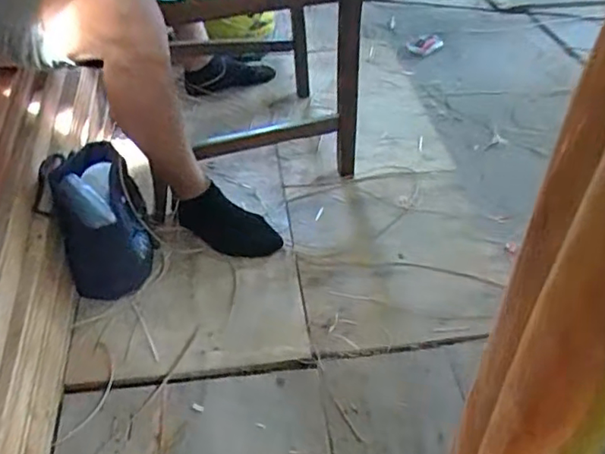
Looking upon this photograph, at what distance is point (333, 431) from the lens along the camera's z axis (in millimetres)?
861

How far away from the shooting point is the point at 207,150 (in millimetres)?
1132

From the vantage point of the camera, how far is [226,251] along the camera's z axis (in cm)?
116.8

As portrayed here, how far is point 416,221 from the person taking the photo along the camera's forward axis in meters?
1.205

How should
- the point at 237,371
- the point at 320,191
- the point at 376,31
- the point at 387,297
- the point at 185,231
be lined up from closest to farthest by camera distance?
1. the point at 237,371
2. the point at 387,297
3. the point at 185,231
4. the point at 320,191
5. the point at 376,31

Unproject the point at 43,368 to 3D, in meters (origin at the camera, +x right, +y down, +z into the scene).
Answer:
(-0.374, 0.204, 0.839)

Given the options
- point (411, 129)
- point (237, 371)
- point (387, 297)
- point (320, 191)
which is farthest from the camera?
point (411, 129)

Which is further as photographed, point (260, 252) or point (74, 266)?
point (260, 252)

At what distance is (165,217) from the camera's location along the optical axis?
1192mm

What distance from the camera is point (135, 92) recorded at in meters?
0.859

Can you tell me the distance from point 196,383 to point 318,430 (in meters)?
0.205

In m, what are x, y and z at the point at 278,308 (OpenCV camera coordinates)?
(-0.041, 0.141, 1.006)

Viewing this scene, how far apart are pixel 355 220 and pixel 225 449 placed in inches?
21.52

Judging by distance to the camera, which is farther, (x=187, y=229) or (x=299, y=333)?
(x=187, y=229)

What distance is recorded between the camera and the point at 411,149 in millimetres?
1391

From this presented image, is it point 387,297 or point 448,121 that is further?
point 448,121

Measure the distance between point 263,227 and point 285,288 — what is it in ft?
0.512

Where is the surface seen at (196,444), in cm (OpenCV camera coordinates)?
(-15.2, 31.1, 83.1)

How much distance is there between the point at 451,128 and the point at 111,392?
0.992 meters

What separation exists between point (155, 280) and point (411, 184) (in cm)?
58.7

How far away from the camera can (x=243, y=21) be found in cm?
162.8

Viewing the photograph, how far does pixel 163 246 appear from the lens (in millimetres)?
1104

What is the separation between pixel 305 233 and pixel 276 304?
0.197 m
